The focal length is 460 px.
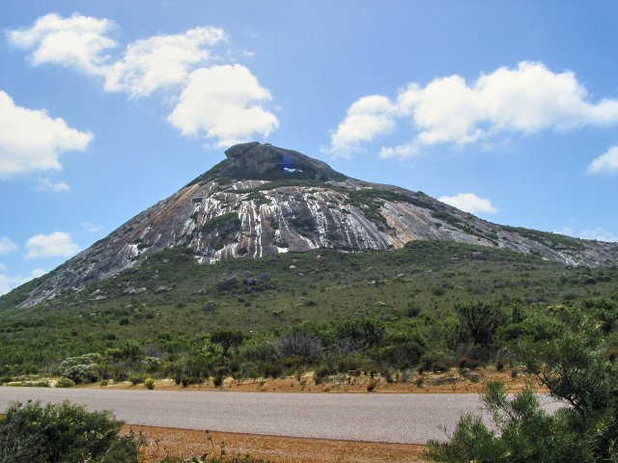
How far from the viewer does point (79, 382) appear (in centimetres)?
1967

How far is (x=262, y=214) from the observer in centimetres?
7238

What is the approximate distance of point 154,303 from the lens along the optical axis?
4919cm

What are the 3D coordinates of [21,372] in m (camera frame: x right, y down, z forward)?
(-14.28, 7.03, 22.91)

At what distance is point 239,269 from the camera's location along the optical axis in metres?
58.2

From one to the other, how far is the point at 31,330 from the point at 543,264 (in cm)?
5541

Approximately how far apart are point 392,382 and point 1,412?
10.5m

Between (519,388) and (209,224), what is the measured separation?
62.8 metres

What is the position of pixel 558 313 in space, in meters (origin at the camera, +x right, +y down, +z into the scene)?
(11.92, 3.94, 22.02)

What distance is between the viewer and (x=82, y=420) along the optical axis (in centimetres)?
723

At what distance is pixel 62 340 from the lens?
33469 millimetres

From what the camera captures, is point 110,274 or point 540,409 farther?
point 110,274

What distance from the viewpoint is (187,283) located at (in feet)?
181

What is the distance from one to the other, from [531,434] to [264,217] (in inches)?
2693

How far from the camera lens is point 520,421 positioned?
4332 mm

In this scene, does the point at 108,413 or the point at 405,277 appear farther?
the point at 405,277

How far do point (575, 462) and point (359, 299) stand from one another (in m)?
37.7

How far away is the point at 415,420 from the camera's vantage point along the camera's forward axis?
8.72 metres

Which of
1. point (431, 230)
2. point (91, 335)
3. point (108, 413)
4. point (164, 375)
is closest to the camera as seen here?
point (108, 413)

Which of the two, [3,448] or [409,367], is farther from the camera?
[409,367]

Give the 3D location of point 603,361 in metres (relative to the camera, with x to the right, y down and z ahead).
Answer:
(2.93, 1.29, 4.59)

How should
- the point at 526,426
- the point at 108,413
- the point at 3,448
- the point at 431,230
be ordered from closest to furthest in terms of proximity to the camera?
the point at 526,426 < the point at 3,448 < the point at 108,413 < the point at 431,230

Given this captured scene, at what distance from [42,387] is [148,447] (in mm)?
12343
